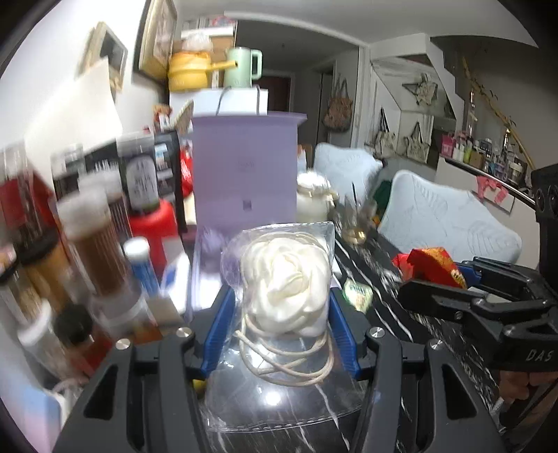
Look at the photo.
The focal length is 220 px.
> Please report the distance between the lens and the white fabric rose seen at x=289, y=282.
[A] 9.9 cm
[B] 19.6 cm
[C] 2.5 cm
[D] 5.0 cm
A
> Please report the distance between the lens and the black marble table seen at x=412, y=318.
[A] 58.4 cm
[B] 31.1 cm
B
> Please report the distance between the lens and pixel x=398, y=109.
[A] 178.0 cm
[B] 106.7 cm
A
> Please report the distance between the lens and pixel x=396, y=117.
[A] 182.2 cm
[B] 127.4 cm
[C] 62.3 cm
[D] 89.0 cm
A
